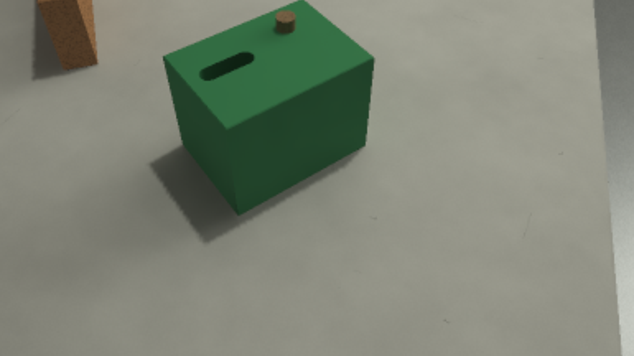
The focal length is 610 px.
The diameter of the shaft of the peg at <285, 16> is 0.4 inches.
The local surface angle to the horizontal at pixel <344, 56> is 0°.
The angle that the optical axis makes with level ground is 51°.
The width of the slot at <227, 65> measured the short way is 0.4 inches.
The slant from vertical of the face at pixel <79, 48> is 0°.
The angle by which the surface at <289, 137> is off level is 90°.
